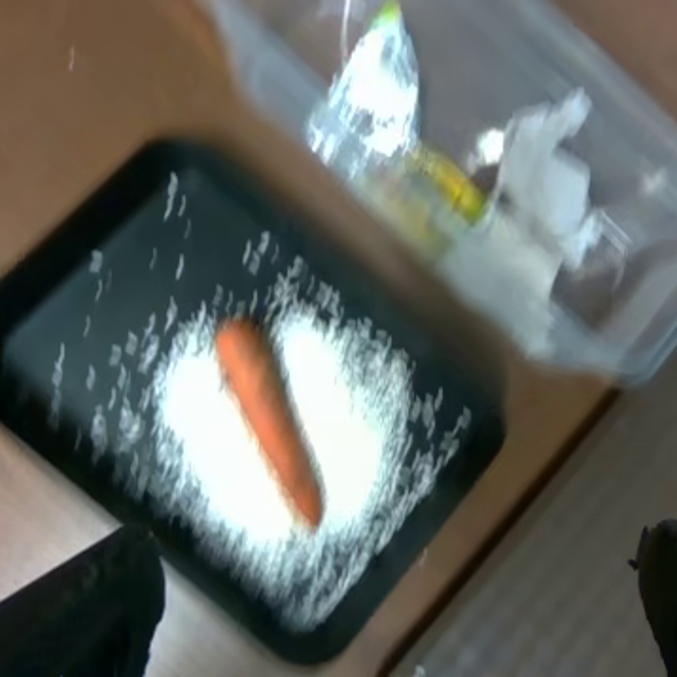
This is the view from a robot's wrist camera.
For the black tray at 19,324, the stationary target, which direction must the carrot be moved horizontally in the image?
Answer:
Left.
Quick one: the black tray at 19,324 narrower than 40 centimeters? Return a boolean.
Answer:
True
